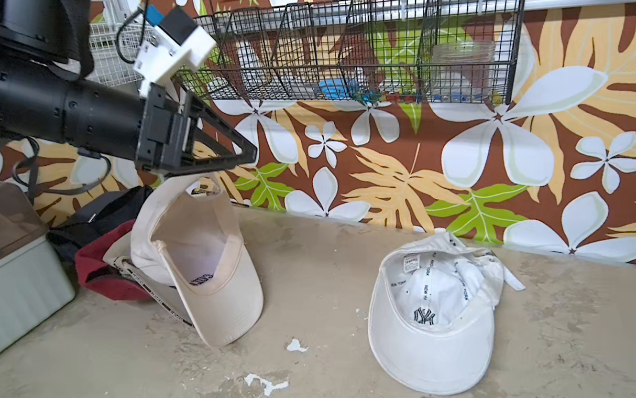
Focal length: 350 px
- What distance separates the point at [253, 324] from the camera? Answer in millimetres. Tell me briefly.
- Roughly 550 mm from the viewpoint.
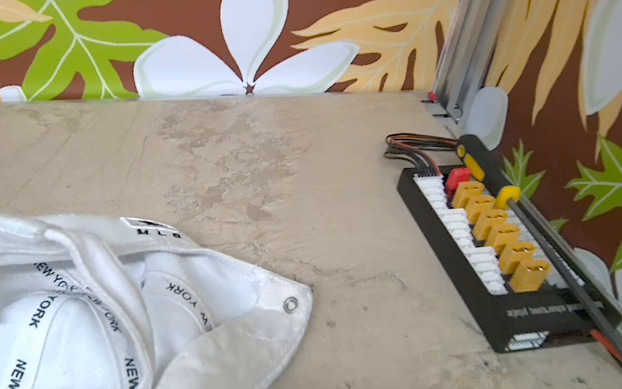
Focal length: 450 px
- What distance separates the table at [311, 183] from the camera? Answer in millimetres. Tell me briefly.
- Roughly 344 mm from the viewpoint.
